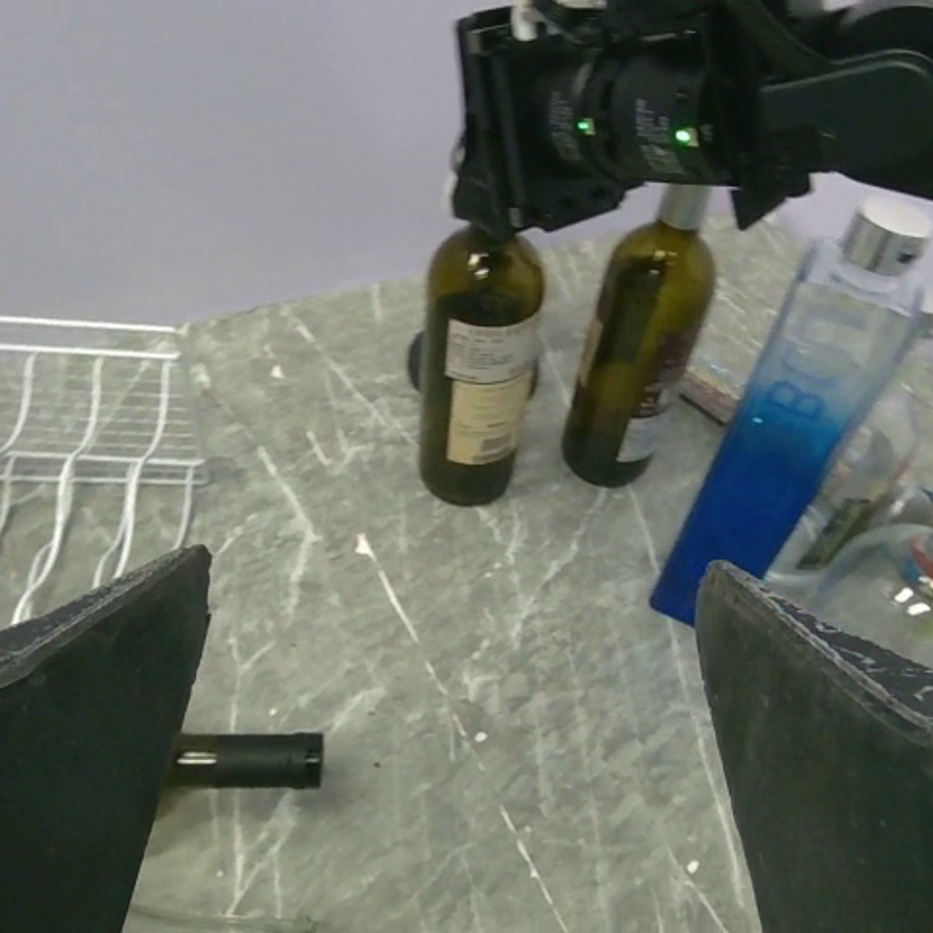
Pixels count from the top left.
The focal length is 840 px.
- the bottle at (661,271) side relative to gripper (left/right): Right.
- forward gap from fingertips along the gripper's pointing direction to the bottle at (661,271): 13.9 inches.
